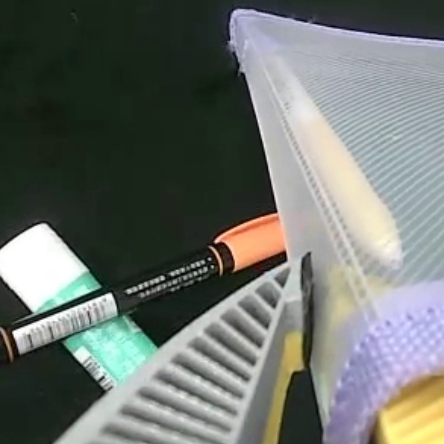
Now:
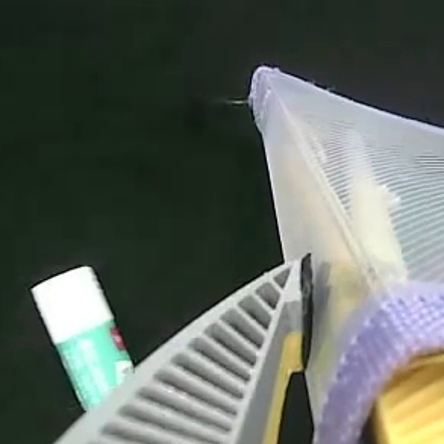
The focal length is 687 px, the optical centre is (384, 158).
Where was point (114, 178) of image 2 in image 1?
[57, 122]
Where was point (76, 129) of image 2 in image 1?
[2, 77]
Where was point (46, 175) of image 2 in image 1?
out of view
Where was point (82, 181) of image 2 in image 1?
[22, 132]
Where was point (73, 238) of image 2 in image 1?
[26, 196]
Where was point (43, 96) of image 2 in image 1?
out of view
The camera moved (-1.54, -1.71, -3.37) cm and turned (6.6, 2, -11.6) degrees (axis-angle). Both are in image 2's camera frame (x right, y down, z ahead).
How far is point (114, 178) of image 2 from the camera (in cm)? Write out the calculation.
Same point in image 1: (57, 122)
Lens distortion: small
Corrected for the turn = (57, 122) rotated by (-6.6, -2, 11.6) degrees = (35, 132)
Parallax in x = 35 − 114 = -79 px
Pixels from centre = 35 − 384 = -349 px
Depth = (focal length × move right − pixels from centre × move ahead) ÷ parallax = (687 × (-1.54) − (-349) × (-3.37)) ÷ (-79) = (-1057.98 − 1176.13) ÷ (-79) = -2234.11 ÷ (-79) = 28.3 cm
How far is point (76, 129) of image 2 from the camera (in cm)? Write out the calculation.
Same point in image 1: (2, 77)
Lens distortion: small
Corrected for the turn = (2, 77) rotated by (-6.6, -2, 11.6) degrees = (-8, 77)
Parallax in x = -8 − 76 = -84 px
Pixels from centre = -8 − 384 = -392 px
Depth = (focal length × move right − pixels from centre × move ahead) ÷ parallax = (687 × (-1.54) − (-392) × (-3.37)) ÷ (-84) = (-1057.98 − 1321.04) ÷ (-84) = -2379.02 ÷ (-84) = 28.3 cm
